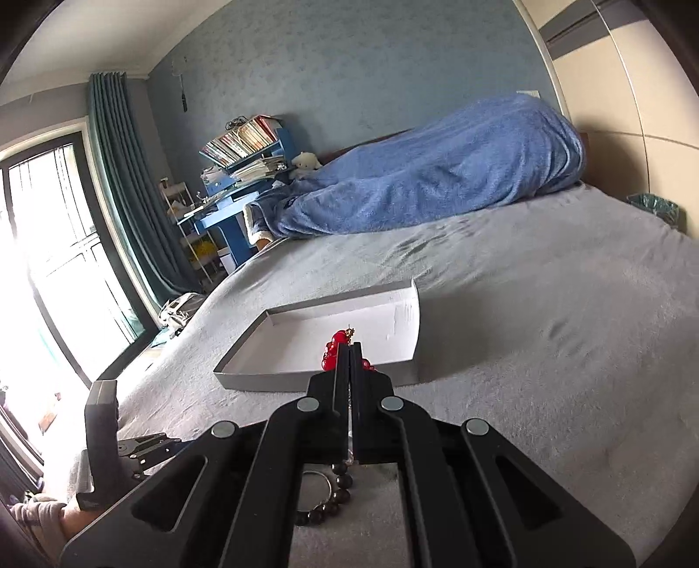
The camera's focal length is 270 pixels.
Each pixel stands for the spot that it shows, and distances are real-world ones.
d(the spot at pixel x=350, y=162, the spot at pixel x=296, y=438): 1.267 metres
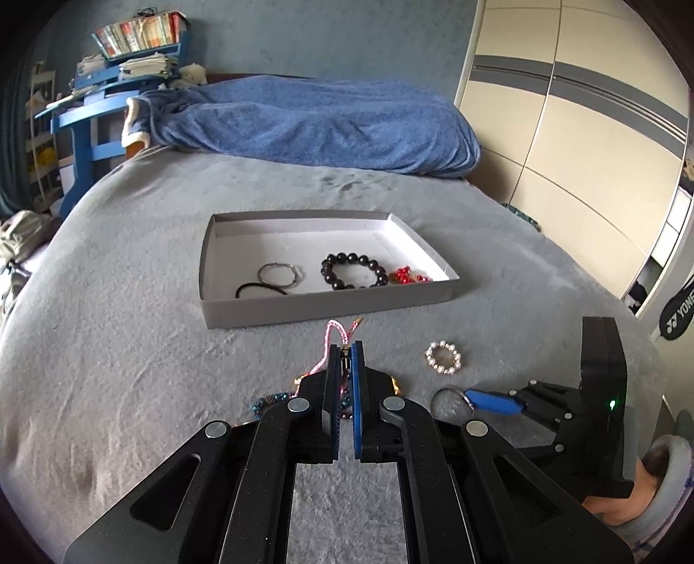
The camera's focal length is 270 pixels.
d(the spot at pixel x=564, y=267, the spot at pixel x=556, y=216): 0.813 metres
